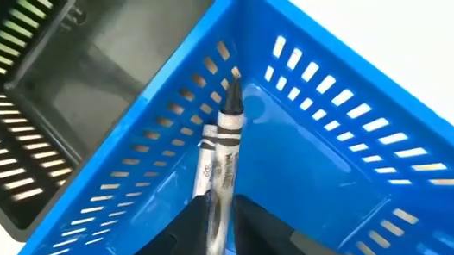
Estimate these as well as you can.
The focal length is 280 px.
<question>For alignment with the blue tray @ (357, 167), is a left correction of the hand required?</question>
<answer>No</answer>
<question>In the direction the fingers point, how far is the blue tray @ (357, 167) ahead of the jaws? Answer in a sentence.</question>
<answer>To be level with the blue tray @ (357, 167), the gripper must still advance 0.022 m.</answer>
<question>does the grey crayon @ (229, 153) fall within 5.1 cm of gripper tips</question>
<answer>Yes</answer>
